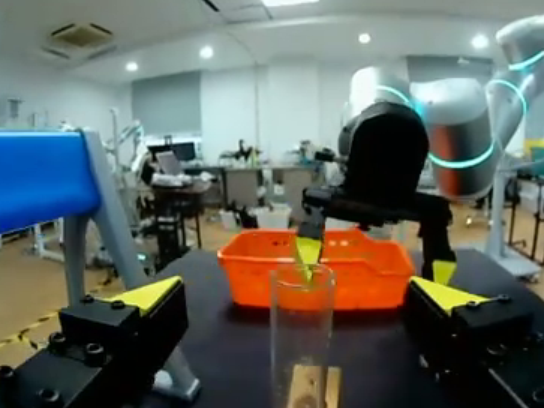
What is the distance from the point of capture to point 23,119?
3.429 metres

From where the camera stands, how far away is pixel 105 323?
69mm

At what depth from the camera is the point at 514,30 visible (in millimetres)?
441

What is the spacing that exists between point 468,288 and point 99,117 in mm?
5888

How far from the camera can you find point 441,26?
3.188 meters

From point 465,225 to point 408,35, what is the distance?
2.657m

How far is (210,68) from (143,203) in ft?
10.246

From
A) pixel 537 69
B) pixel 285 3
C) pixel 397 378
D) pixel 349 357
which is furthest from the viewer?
pixel 285 3

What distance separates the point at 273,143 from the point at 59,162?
5032 millimetres

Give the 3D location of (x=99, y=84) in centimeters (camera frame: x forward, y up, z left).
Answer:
(487.1, 204.4, 316.9)

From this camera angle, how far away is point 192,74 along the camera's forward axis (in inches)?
208.65

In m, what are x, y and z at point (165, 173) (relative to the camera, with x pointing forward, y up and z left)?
(2.461, 0.231, 0.858)

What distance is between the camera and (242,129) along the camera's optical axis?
530.1 cm

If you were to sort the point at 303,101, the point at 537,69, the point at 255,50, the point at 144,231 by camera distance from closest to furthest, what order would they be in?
the point at 537,69
the point at 144,231
the point at 255,50
the point at 303,101

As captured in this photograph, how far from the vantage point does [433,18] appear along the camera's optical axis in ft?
9.880

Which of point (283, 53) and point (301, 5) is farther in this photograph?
point (283, 53)

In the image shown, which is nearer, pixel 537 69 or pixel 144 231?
pixel 537 69

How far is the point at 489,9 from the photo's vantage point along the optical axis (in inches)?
102.57

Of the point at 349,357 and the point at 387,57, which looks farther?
the point at 387,57

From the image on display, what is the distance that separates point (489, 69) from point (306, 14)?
11.820 ft

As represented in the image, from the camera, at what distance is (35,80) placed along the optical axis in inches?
138.41

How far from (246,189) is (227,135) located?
173.8 cm

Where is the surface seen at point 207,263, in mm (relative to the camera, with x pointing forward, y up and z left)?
(686, -132, 142)
